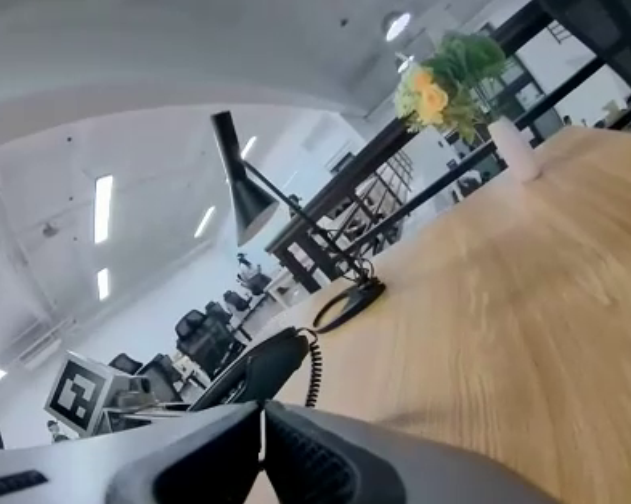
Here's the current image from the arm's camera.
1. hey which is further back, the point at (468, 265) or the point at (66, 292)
When the point at (468, 265) and the point at (66, 292) are compared by camera distance, the farther is the point at (66, 292).
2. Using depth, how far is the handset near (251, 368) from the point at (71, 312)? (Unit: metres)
The segment joining the handset near (251, 368) and the point at (71, 312) has a length of 5.56 metres.
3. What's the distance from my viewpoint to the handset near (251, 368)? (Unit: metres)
The z-distance from the camera to the handset near (251, 368) is 0.20 metres.
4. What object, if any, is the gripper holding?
No object is visibly held.
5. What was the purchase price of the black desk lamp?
The price of the lamp cannot be determined from the photo.
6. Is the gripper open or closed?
The gripper appears to be closed, with its two fingers meeting.
